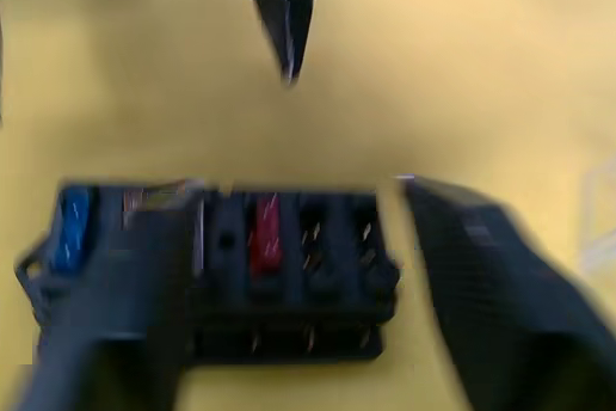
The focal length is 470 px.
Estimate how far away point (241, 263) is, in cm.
11.7
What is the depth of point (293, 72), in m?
0.13
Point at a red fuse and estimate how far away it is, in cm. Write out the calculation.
Location: (265, 246)
Opposite edges: (262, 198), (266, 273)
Span in pixels = sqrt((266 - 262)^2 + (273 - 198)^2) = 75 px
Physical span: about 2.0 cm
Depth = focal length * physical span / span in pixels = 470 * 2.0 / 75 = 12.5 cm
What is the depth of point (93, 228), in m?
0.12
